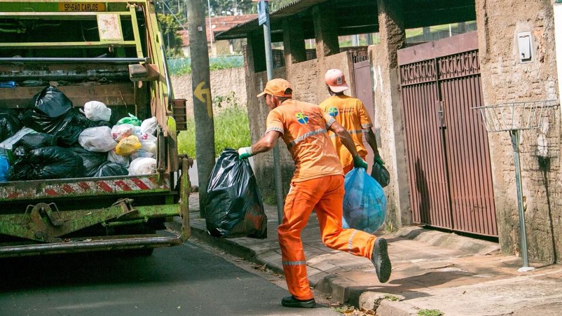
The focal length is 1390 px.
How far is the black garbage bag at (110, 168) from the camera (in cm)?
1241.0
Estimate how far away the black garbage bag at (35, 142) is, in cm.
1244.5
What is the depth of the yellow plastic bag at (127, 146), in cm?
1271.4
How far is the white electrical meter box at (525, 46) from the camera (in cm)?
1068.4
